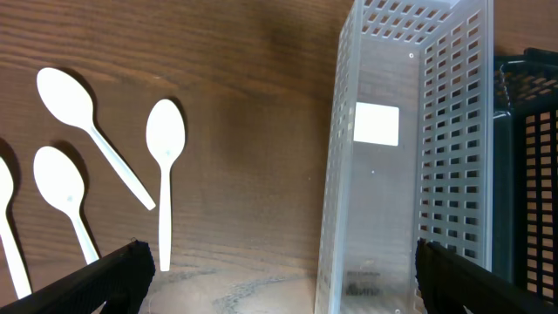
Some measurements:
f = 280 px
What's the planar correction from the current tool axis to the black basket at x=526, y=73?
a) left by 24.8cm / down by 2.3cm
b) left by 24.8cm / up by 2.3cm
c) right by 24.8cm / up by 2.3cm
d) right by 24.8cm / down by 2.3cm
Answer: c) right by 24.8cm / up by 2.3cm
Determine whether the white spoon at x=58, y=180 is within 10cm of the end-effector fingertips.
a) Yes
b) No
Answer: b) No
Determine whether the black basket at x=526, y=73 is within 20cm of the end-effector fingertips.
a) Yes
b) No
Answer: b) No
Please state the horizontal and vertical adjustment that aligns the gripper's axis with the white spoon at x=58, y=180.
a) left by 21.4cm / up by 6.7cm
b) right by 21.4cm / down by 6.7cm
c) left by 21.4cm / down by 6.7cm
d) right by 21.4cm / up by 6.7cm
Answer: c) left by 21.4cm / down by 6.7cm
